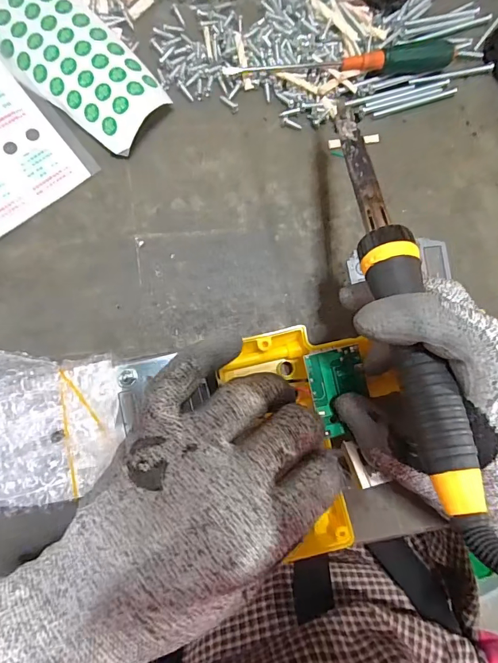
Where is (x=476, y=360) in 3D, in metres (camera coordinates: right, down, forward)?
(0.079, 0.010, 0.140)

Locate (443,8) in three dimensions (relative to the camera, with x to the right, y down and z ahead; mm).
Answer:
(135, -224, 281)

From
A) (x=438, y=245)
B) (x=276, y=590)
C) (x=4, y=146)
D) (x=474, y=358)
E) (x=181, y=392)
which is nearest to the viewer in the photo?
(x=474, y=358)

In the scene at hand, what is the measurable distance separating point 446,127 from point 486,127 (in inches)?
1.18

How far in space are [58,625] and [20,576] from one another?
0.028m

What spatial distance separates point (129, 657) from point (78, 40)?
30.6 cm

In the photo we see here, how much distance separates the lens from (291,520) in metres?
0.155

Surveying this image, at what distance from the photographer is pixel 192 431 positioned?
0.158 meters

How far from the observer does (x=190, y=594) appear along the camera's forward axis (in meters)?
0.147

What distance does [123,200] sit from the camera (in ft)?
0.797

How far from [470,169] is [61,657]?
13.50 inches

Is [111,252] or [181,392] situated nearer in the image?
[181,392]

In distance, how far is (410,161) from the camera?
27.2 centimetres

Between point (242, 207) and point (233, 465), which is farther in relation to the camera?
point (242, 207)

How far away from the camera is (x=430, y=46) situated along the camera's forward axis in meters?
0.258

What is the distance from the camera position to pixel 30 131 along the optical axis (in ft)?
0.769

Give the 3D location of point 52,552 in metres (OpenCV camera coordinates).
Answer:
(-0.083, 0.094, 0.170)

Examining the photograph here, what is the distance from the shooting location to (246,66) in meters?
0.255

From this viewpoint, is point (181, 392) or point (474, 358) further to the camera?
point (181, 392)

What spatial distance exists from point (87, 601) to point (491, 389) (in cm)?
17.0

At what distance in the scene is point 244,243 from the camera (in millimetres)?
252

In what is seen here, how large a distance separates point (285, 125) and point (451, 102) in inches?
4.65

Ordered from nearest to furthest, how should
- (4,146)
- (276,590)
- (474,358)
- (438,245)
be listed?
1. (474,358)
2. (4,146)
3. (438,245)
4. (276,590)
